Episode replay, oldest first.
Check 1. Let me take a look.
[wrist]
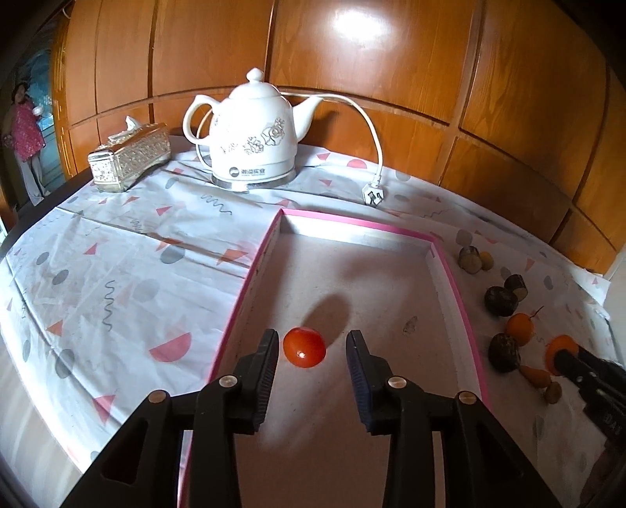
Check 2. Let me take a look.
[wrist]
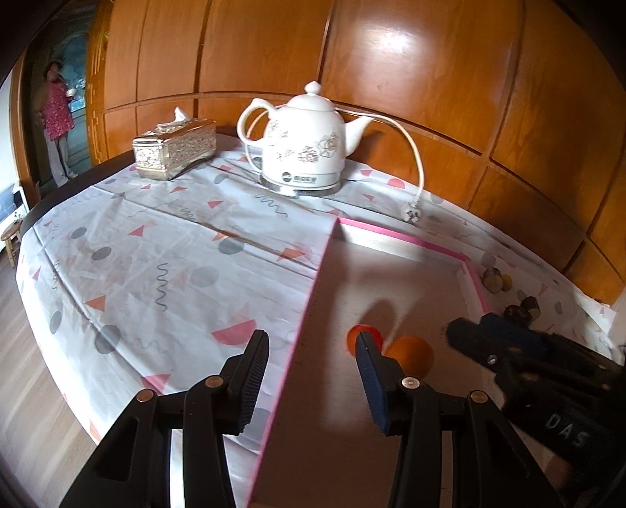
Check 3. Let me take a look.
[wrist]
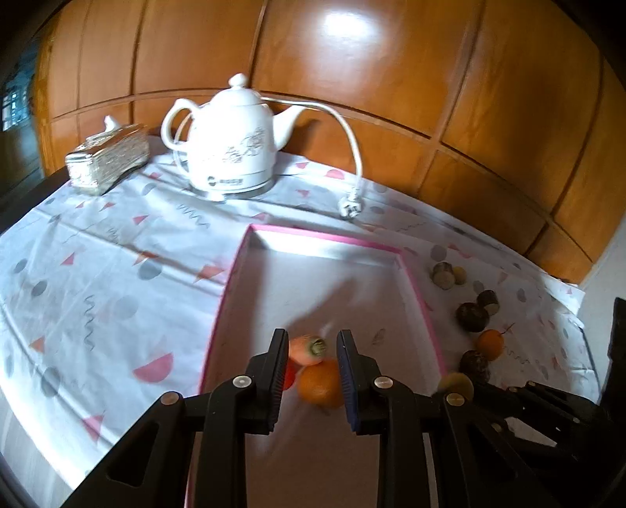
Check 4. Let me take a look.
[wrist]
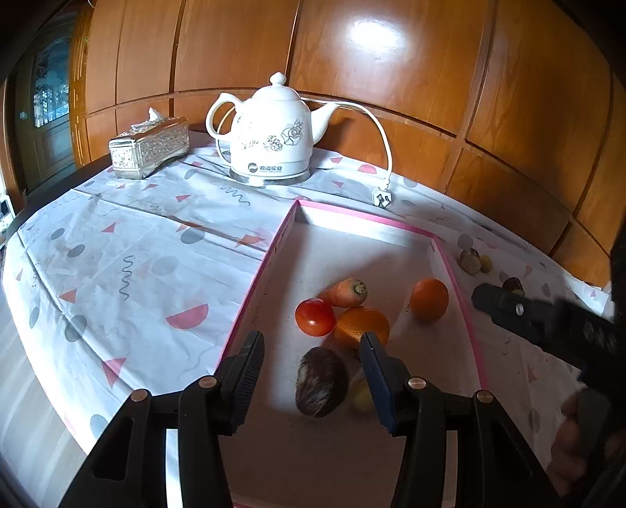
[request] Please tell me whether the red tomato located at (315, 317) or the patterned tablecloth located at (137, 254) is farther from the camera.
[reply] The patterned tablecloth.
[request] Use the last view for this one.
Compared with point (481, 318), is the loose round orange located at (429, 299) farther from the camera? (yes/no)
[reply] No.
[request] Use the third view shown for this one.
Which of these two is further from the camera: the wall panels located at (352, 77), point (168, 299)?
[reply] The wall panels located at (352, 77).
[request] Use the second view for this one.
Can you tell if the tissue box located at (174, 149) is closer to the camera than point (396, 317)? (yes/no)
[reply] No.
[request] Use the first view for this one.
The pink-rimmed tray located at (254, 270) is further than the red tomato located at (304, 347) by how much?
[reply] 0.053 m.
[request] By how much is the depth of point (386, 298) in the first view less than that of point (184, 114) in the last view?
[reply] 0.295 m.
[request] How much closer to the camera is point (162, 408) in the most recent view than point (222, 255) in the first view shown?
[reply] 0.179 m.
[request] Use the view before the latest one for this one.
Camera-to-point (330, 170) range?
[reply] 0.426 m.
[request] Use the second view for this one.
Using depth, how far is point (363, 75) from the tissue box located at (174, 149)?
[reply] 0.407 m.
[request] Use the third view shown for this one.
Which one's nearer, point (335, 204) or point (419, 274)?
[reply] Point (419, 274).
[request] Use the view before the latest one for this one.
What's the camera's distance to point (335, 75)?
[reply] 0.331 m.
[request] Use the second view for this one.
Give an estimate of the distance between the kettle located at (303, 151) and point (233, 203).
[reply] 0.135 m.
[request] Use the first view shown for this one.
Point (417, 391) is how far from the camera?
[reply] 0.069 m.
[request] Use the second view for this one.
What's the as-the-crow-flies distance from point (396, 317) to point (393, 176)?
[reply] 0.334 m.
